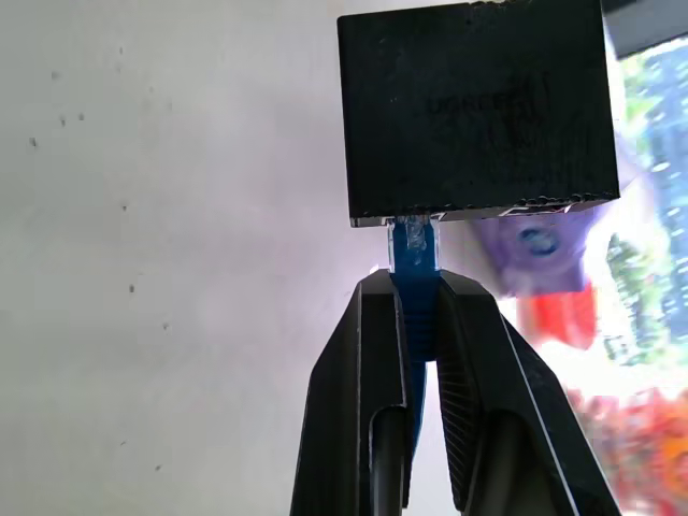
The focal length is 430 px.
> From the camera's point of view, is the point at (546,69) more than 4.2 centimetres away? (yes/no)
Yes.
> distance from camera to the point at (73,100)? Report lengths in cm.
Approx. 13.0 centimetres.
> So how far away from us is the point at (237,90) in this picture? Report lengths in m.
Approx. 0.183 metres.
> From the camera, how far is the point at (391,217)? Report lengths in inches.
Approx. 3.4 inches.
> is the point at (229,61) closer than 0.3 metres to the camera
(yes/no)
Yes.
